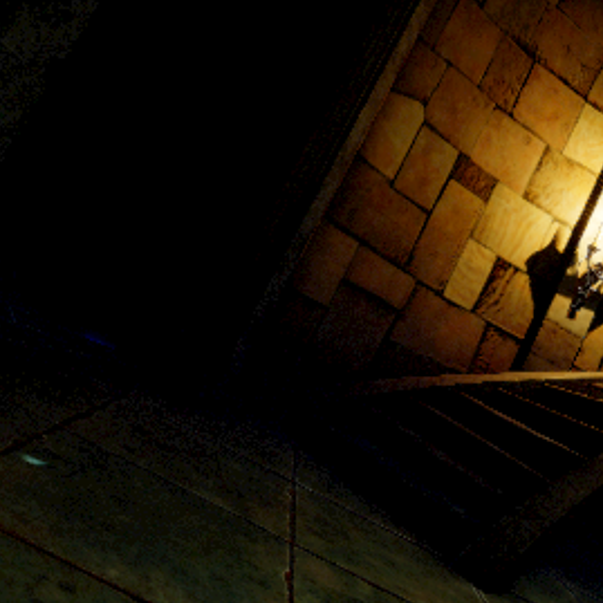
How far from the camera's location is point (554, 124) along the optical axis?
7014 mm

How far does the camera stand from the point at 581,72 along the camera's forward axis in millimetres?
7020

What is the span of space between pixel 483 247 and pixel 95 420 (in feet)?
14.7

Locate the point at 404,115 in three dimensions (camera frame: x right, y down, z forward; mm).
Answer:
(952, -1691, 6189)

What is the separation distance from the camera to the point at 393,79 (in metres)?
5.76

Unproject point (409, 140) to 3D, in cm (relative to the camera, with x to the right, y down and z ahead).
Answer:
(101, -149, 630)

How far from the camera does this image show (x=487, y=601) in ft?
12.9

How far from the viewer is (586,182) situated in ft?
23.5

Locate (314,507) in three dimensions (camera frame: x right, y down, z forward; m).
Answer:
(0.11, 1.08, 4.08)

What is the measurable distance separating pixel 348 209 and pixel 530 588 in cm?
317

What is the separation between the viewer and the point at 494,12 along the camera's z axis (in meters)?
6.43

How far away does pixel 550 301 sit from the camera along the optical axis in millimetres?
7075

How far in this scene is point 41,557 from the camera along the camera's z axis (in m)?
2.14

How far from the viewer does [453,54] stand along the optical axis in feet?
20.7

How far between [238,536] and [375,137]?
3.94 metres
